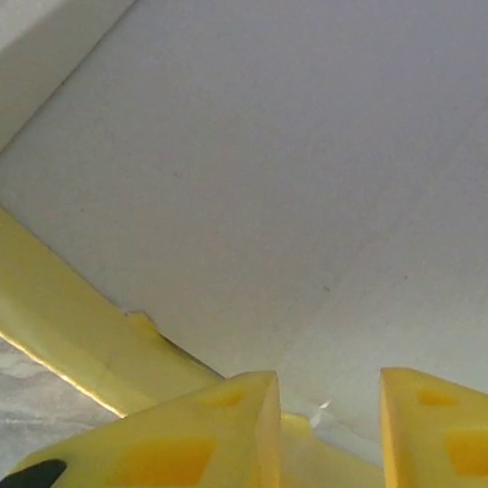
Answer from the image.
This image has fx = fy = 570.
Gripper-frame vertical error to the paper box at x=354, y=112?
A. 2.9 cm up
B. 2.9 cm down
A
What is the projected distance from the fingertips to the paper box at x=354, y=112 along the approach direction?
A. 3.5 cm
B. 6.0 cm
B
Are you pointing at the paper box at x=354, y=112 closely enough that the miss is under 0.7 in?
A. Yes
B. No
B
